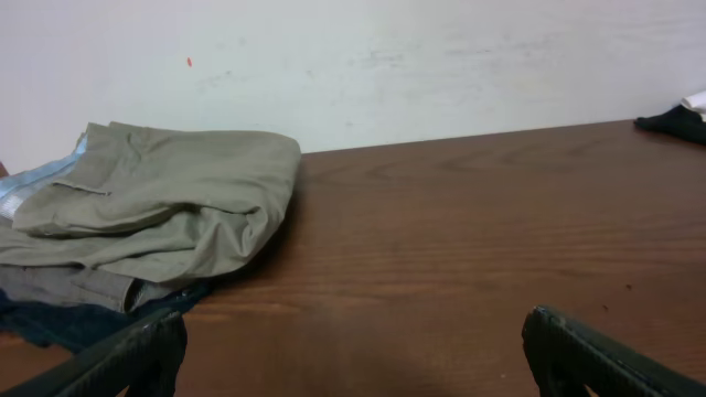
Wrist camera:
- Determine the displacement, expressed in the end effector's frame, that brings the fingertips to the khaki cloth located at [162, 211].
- left by 16.2 cm / down by 6.8 cm / forward by 19.2 cm
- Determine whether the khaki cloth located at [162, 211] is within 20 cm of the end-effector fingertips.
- no
